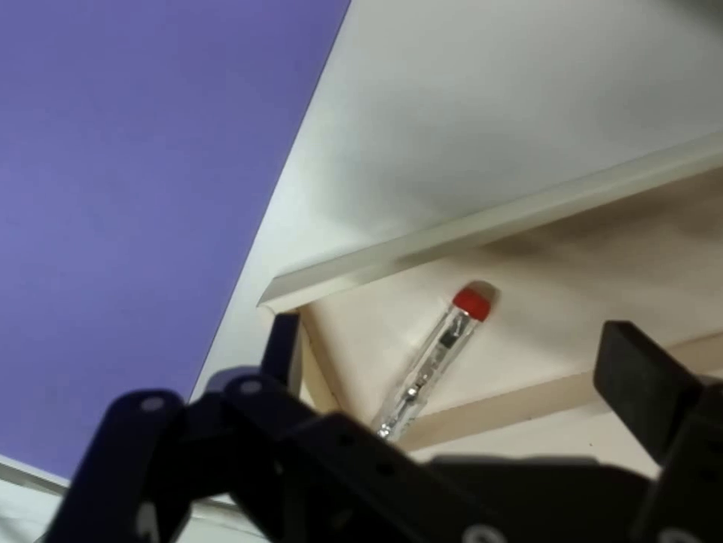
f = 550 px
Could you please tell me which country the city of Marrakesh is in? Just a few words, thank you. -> Morocco
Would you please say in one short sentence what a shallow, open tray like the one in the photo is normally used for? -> It is normally used for holding and organising small items.
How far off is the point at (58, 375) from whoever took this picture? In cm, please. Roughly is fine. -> 26cm
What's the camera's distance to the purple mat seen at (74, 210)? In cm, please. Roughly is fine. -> 23cm
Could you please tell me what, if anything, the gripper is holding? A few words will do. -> Nothing, it's empty
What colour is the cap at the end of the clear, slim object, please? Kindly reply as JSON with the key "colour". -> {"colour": "red"}
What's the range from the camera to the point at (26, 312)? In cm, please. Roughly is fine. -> 25cm
